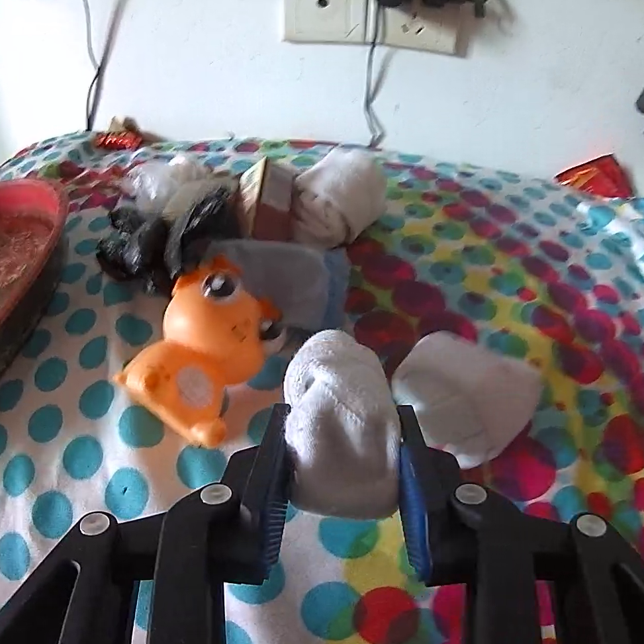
Operator: Is the 0.02 m finger gap wide enough to fit the white sock @ (342, 424)?
(A) No
(B) Yes
Robot: A
Operator: Would a person carrying the white sock @ (342, 424) over to the orange toy @ (217, 328) have to move it toward the right or the left side of the photo?
(A) right
(B) left
Robot: B
Operator: Keeping the white sock @ (342, 424) where it is, which way must the red tray @ (4, 227) be moved to reach it, right or left?
(A) right
(B) left
Robot: A
Operator: The white sock @ (342, 424) stays put while the orange toy @ (217, 328) is moved to it. Is that move closer to the camera or farther from the camera?
(A) closer
(B) farther
Robot: A
Operator: Okay, so there's the red tray @ (4, 227). Is the orange toy @ (217, 328) closer to the camera than that, or farther?
(A) closer
(B) farther
Robot: A
Operator: With respect to the orange toy @ (217, 328), does the red tray @ (4, 227) appear down or up in the frame?
(A) up
(B) down
Robot: A
Operator: To get the white sock @ (342, 424) onto the red tray @ (4, 227), is the required image direction down or up?
(A) down
(B) up
Robot: B
